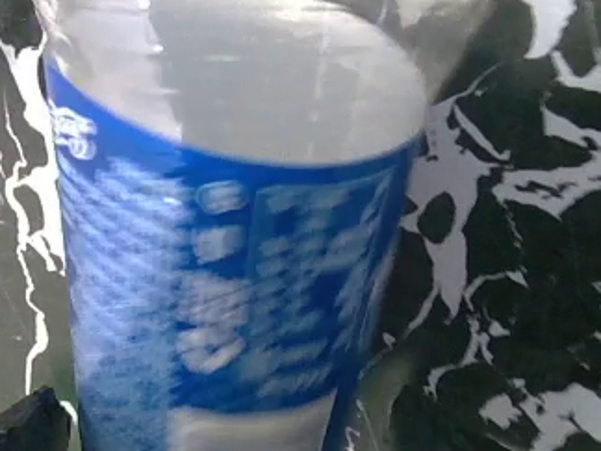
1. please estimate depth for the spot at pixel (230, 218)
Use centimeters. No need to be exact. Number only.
8
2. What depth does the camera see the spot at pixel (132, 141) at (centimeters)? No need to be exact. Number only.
8
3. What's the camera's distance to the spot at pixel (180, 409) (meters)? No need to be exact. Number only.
0.10
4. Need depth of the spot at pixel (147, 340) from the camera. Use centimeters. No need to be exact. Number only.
10
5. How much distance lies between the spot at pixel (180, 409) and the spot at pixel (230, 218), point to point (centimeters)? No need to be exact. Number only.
3
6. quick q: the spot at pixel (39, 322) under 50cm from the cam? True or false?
true
